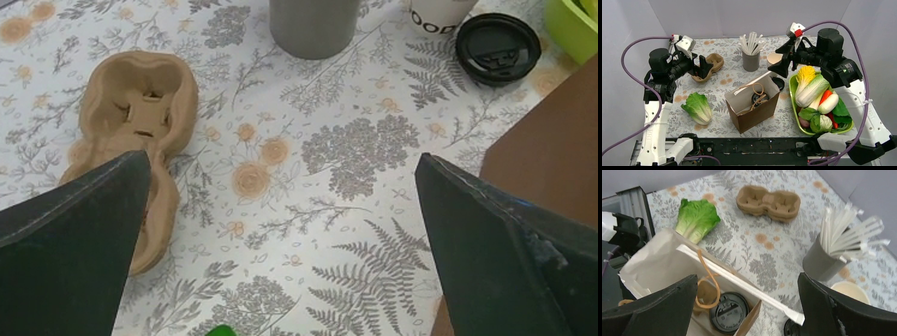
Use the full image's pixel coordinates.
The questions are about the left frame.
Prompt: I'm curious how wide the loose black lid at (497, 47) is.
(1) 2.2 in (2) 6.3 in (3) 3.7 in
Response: 3

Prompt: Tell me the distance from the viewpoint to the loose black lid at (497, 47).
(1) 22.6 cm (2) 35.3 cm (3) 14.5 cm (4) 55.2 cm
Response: 4

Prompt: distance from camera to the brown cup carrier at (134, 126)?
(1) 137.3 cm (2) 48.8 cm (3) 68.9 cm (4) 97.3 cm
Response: 2

